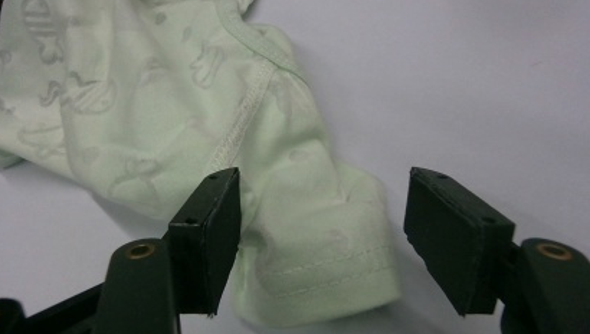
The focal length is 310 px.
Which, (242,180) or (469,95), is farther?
(469,95)

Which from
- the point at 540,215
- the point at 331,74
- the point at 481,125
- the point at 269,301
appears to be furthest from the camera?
the point at 331,74

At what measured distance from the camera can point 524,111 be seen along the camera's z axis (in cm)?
13.8

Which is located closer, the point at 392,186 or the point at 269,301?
the point at 269,301

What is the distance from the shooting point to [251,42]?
0.13 meters

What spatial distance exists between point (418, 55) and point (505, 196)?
3.43 inches

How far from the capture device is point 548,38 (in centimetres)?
15.8

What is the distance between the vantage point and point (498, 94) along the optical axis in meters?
0.14

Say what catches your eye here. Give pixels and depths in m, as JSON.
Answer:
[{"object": "hemmed sleeve", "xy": [330, 261], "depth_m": 0.086}]

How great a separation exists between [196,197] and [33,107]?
15.5 cm

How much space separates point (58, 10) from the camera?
0.16 metres

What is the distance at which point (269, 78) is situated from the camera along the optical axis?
0.388 ft

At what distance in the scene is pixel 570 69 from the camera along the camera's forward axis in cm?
14.6

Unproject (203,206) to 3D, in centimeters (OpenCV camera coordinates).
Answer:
(-2.1, 0.9, 7.2)

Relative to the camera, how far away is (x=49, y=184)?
0.16m

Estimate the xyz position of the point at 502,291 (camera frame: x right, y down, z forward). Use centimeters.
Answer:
(4.4, 2.6, 6.5)

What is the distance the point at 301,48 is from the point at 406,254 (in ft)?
0.43

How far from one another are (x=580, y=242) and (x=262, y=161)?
0.11 m
